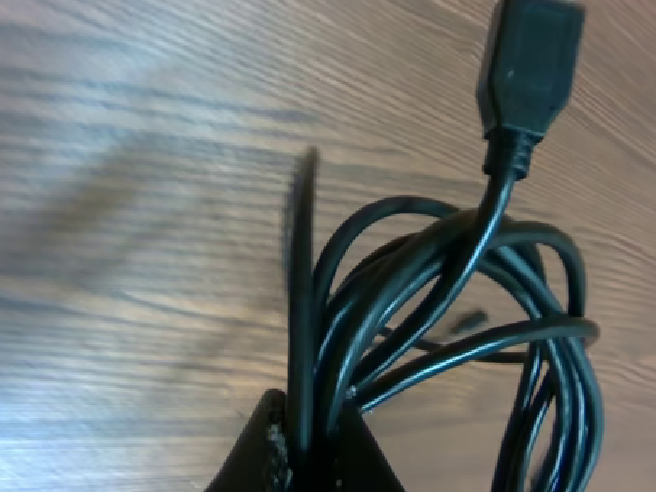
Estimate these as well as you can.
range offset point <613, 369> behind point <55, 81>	32.4 cm
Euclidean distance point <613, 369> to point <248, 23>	53.0 cm
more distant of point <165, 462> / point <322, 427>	Point <165, 462>
